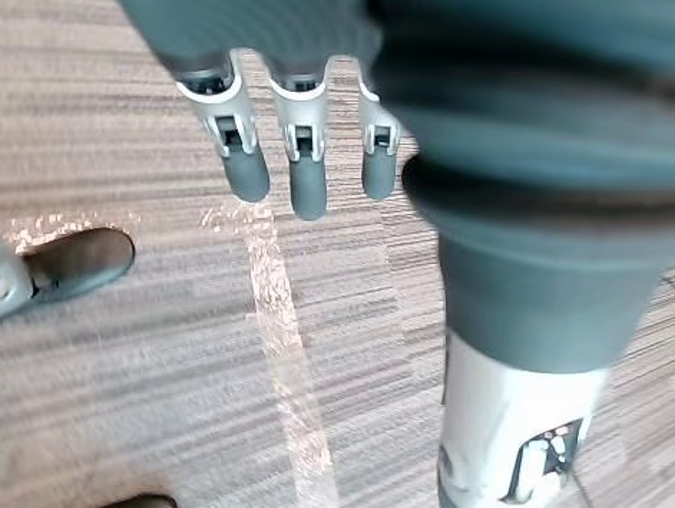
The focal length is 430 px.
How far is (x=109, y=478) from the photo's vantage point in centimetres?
52.0

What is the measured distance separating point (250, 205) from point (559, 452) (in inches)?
22.64

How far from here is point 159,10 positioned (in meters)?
0.085

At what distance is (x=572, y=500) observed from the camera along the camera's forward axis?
76.7cm

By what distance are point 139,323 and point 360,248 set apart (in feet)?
1.036

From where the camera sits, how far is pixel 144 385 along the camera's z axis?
1.794 ft

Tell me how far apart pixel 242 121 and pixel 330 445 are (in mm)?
565

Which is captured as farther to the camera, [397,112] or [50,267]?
[50,267]

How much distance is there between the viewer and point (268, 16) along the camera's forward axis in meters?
0.081

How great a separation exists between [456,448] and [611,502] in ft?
3.337

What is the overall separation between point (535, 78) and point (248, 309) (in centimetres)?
57.6

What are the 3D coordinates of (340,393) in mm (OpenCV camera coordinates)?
(4, 207, 629)

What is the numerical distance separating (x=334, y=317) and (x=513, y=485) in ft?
1.843

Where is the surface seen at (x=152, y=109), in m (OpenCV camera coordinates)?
(-0.232, -0.181, 0.596)

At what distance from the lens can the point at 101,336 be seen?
0.540 metres

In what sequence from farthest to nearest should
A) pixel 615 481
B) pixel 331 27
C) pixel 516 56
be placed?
1. pixel 615 481
2. pixel 331 27
3. pixel 516 56

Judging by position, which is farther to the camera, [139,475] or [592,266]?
[139,475]

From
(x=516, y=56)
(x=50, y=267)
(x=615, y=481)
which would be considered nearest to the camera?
(x=516, y=56)

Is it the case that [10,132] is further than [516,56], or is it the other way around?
[10,132]

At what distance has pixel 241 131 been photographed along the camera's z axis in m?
0.151

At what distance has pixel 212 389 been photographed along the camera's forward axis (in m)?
0.571

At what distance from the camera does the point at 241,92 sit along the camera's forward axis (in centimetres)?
14.0

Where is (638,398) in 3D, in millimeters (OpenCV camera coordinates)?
(668, 318, 880)
